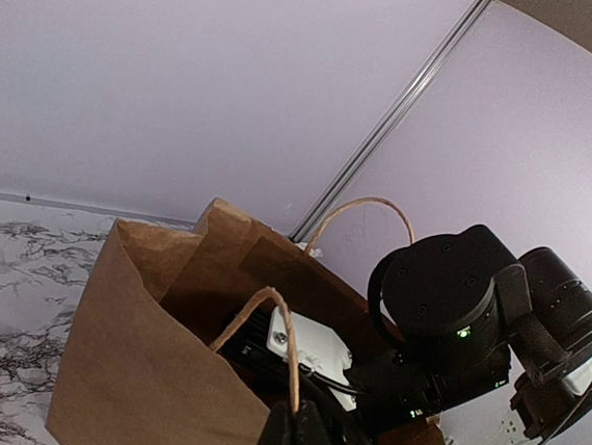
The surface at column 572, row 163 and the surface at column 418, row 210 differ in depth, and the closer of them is the surface at column 572, row 163.
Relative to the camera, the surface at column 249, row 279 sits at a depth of 298 mm.
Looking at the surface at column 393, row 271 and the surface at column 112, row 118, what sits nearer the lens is the surface at column 393, row 271.
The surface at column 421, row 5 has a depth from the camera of 710 mm.
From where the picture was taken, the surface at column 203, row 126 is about 664 mm away.
